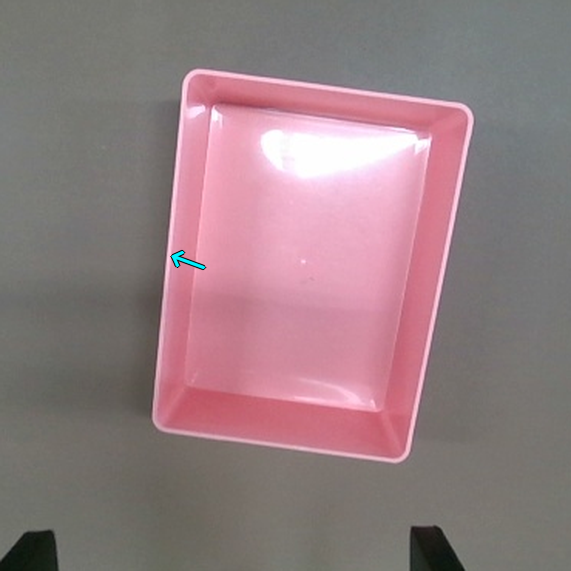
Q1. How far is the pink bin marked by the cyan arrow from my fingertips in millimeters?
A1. 398

